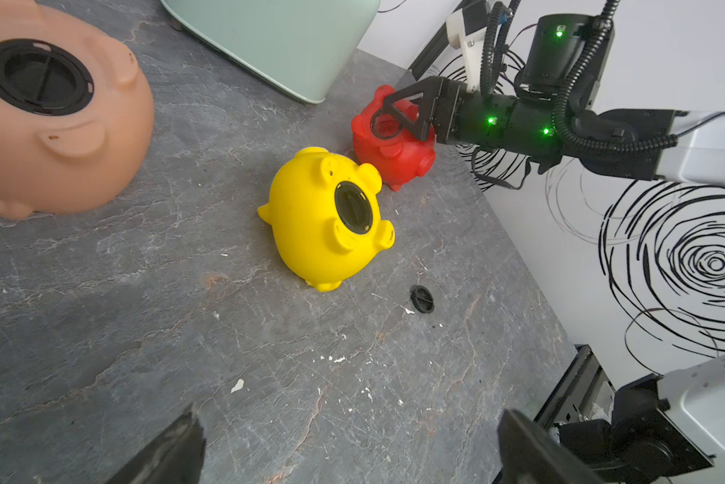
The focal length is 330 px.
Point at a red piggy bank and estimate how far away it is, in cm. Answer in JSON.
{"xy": [402, 157], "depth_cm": 42.9}
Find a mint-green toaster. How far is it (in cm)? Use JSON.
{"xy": [276, 3], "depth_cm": 36.0}
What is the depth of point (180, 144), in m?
0.320
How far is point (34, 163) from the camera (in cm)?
16.9
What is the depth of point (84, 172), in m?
0.184
